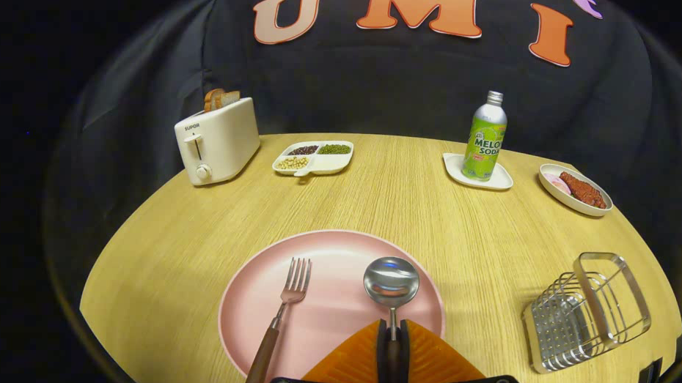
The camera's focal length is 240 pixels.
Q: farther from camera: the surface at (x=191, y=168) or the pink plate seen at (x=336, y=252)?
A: The surface at (x=191, y=168), by depth.
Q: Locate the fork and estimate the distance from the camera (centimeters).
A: (x=279, y=318), 17.5 centimeters
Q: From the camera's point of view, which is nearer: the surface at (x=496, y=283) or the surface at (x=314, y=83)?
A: The surface at (x=496, y=283) is the nearer one.
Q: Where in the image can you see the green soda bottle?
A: (x=484, y=138)
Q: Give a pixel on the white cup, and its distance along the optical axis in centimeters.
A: I can't see the white cup here.
